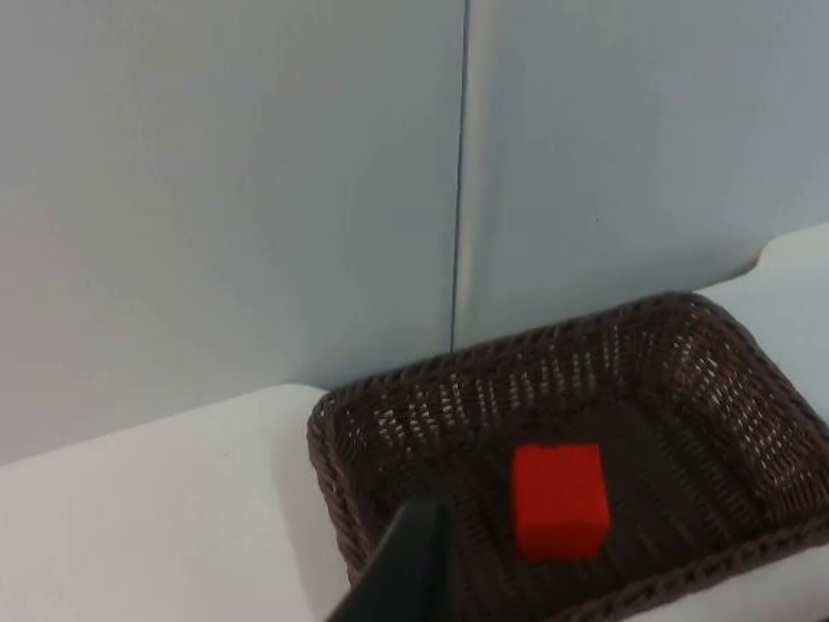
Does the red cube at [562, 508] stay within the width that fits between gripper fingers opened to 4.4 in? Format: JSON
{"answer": true}
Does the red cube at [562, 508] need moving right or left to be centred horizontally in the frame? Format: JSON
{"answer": "left"}
